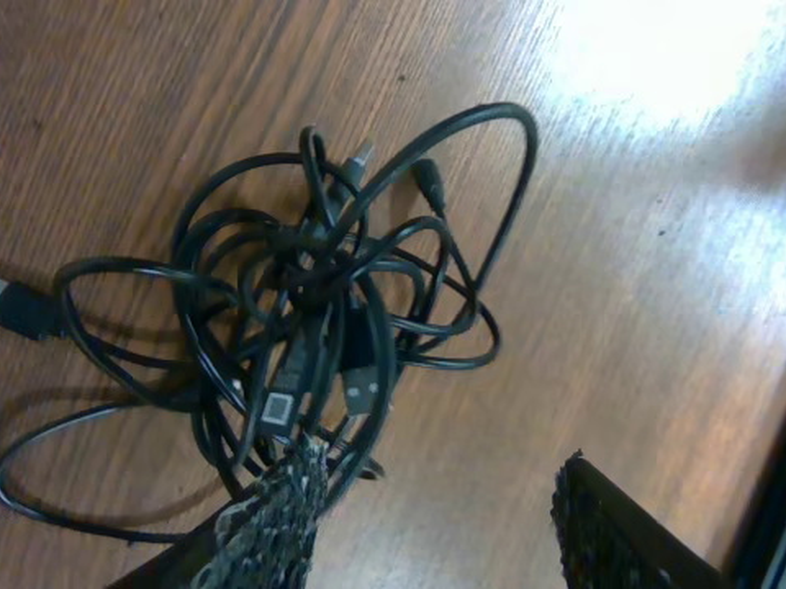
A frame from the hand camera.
Along the approach axis, how far is the USB plug at 15,308 ahead of the jaws? (Unit: cm) Round it. Write numbers in words.

Nine centimetres

